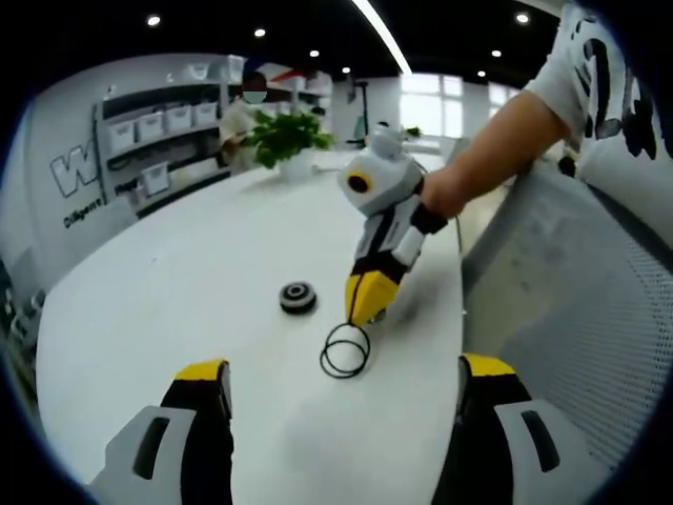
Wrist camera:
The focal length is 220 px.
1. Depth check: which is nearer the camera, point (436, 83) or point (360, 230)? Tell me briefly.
Going with point (360, 230).
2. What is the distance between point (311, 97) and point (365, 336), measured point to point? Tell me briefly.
That's roughly 469.3 cm.
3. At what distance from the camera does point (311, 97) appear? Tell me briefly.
About 354.1 cm.
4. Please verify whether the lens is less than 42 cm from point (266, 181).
No
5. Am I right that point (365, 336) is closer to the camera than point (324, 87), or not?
Yes
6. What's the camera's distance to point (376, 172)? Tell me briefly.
Estimated at 20.5 cm.
